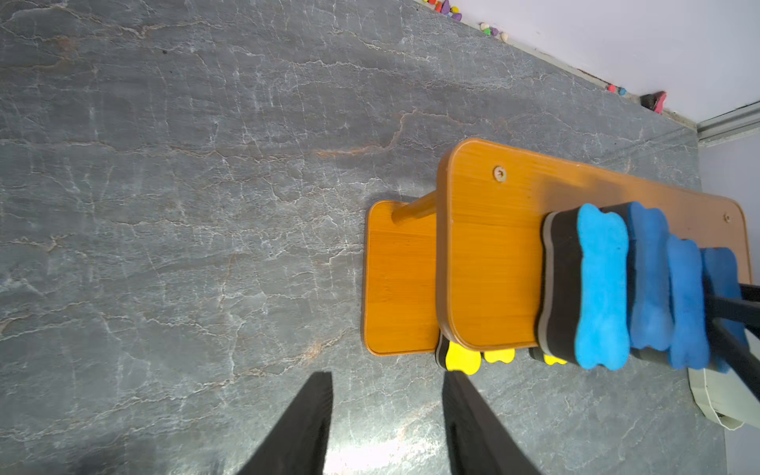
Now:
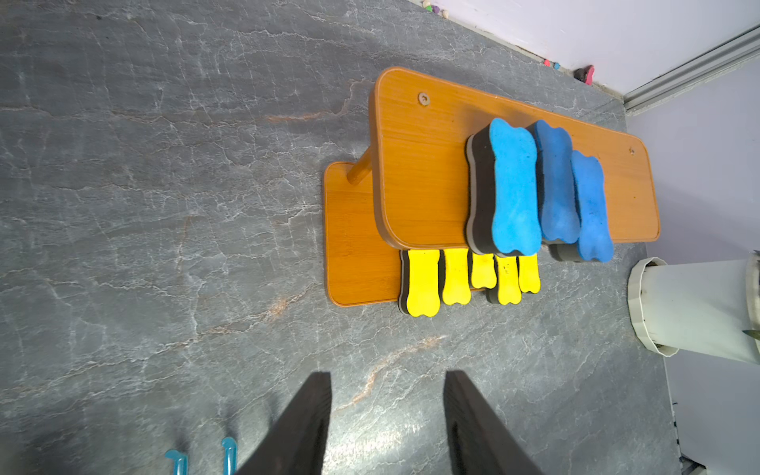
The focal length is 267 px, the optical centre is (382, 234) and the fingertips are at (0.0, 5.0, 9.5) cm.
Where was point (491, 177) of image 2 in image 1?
[576, 276]
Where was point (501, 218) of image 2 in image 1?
[585, 327]
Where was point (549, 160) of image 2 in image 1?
[642, 251]
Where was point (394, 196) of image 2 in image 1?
[462, 290]
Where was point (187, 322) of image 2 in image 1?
[225, 362]
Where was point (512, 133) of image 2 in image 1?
[602, 220]
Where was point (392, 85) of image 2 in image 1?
[467, 160]
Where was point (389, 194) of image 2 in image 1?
[456, 288]
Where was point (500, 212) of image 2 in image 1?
[585, 320]
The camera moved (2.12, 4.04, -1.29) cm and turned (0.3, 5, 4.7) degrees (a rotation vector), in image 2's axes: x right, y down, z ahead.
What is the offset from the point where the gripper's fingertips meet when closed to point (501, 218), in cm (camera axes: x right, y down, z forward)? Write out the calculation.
Same point in image 1: (585, 327)
Lens distortion: small
With the camera's turn undone = (585, 327) rotated by (-0.3, -5, -4.7) degrees = (557, 308)
Parallax in y = 308 - 218 = 90 px
Pixels from centre = 308 - 234 = 74 px
Depth = (focal length * move down - pixels from centre * move ahead) / parallax = (267 * 4.04 - 74 * (-1.29)) / 90 = (1078.68 - (-95.46)) / 90 = 1174.14 / 90 = 13.0 cm
Right of the camera = (x - centre x) * depth / focal length = (501 - 382) * 13.0 / 267 = 5.8 cm
Down from the camera = (y - centre y) * depth / focal length = (218 - 234) * 13.0 / 267 = -0.8 cm
From the fingertips = (right, down, depth) - fingertips = (5.8, -0.8, 13.0) - (0.0, 5.0, 9.5) = (5.8, -5.8, 3.5) cm
Between the fingers? no
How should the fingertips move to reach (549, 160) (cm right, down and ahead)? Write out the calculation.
Same point in image 1: (642, 251)
Lens distortion: small, but non-square pixels can throw off triangulation
Depth by eye: about 16.1 cm
Right of the camera: about 10.1 cm
Down from the camera: about -4.2 cm
From the fingertips = (right, down, depth) - fingertips = (10.1, -4.2, 16.1) - (0.0, 5.0, 9.5) = (10.1, -9.2, 6.6) cm
Between the fingers? no
